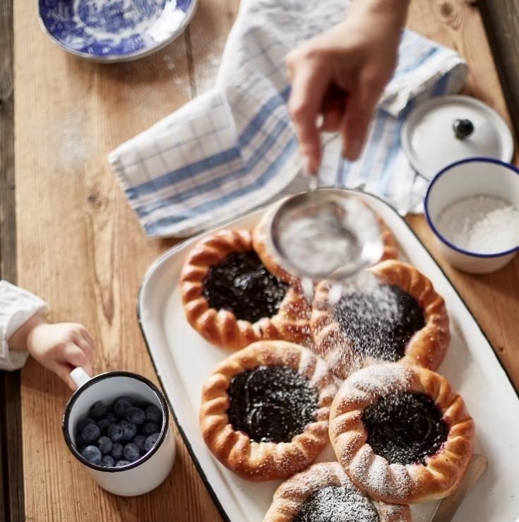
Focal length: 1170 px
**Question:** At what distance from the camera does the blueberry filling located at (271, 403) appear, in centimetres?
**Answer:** 89.6

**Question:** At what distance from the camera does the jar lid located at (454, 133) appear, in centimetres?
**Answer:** 101.2

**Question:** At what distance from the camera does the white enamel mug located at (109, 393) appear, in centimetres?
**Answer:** 88.2

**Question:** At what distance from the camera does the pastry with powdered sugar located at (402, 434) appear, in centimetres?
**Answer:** 87.4

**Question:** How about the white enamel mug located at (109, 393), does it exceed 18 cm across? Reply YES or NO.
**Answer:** NO.

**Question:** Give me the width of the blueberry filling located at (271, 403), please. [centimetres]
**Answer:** 6.7

